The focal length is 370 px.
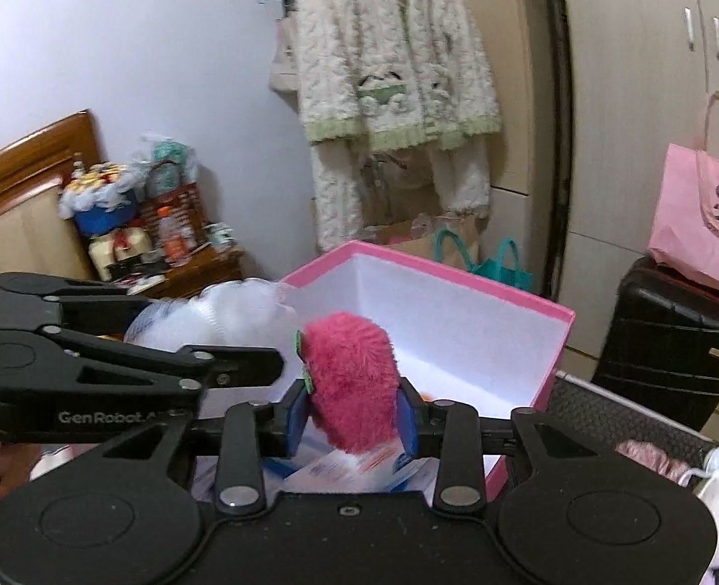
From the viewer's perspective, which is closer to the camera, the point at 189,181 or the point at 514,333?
the point at 514,333

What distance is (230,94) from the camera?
115.3cm

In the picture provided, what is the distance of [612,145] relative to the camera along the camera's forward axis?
696mm

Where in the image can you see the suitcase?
(671,338)

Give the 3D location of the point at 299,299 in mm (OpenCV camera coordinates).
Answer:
(-50, 5, 308)

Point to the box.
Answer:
(550,358)

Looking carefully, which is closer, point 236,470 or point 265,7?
point 236,470

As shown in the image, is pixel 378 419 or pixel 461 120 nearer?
pixel 378 419

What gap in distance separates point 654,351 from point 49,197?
5.419 ft

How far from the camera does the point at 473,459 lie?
0.222 ft

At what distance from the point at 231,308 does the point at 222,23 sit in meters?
1.342

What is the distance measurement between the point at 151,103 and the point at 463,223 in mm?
1102

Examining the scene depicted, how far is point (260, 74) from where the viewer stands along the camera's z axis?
1183 millimetres

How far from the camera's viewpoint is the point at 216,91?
3.670 feet

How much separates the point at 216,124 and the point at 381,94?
70.1 centimetres

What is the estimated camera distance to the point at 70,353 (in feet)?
0.330

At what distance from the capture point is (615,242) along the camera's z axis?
0.797 metres

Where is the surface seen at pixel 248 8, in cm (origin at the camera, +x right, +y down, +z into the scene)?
(-39.2, -103.4, 102.2)

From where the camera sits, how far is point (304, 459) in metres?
0.248

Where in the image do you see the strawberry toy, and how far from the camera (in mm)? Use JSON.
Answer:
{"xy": [352, 383], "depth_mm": 122}
